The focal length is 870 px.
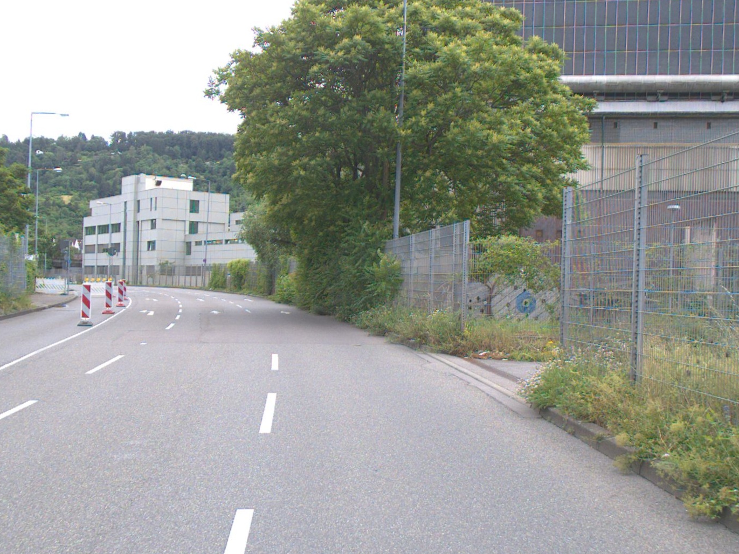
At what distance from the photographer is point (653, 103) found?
71.2 meters

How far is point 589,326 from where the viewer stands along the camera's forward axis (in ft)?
34.5

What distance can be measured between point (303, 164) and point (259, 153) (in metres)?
3.43

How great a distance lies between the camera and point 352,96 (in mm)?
30887

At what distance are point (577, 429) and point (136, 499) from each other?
467 cm

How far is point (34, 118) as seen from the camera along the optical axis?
55337 millimetres

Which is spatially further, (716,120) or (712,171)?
(716,120)

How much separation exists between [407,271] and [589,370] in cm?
1501

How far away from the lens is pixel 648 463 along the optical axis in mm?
7029

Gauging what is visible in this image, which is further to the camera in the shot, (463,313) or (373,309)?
(373,309)

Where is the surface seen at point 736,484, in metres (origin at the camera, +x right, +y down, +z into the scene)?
(2.47, 1.33, 5.88)

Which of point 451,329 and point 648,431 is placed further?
point 451,329

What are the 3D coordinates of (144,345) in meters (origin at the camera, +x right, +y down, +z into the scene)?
(-5.27, 1.53, 20.31)

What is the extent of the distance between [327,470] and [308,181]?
21492 mm

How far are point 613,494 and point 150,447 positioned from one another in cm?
421

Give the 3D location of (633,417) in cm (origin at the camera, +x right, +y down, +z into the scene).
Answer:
(244, 124, 808)

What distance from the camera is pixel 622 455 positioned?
769 centimetres

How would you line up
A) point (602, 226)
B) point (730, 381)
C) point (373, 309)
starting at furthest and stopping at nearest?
point (373, 309) → point (602, 226) → point (730, 381)

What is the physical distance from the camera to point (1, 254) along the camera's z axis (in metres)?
31.9

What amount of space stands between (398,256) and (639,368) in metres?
17.6

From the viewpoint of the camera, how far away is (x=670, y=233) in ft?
26.7

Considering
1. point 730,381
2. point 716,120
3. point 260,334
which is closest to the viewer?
point 730,381

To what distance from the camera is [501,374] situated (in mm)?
14661
